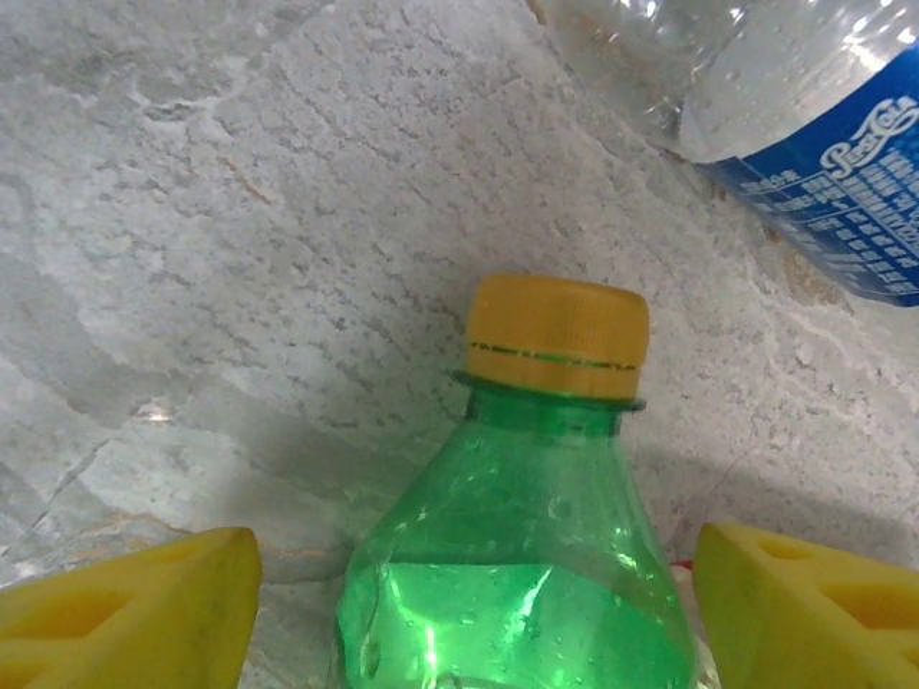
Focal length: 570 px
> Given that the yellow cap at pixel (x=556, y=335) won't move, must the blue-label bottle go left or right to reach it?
left
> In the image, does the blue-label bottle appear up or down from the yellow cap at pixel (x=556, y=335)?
up
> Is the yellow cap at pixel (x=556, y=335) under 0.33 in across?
no
